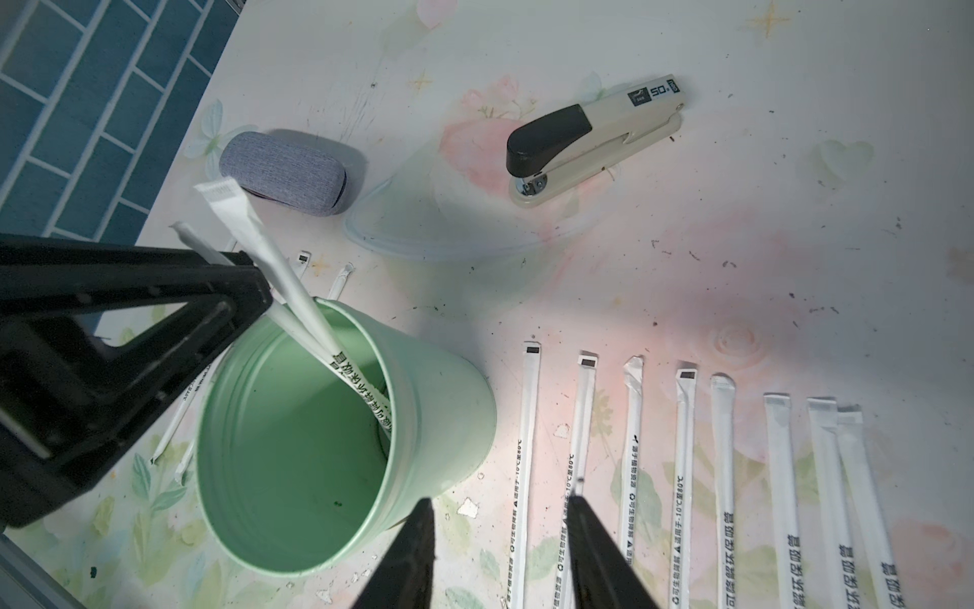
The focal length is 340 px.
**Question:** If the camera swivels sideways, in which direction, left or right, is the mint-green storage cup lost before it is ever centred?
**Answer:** right

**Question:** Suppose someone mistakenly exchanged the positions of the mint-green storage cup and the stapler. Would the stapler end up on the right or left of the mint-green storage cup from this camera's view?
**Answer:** left

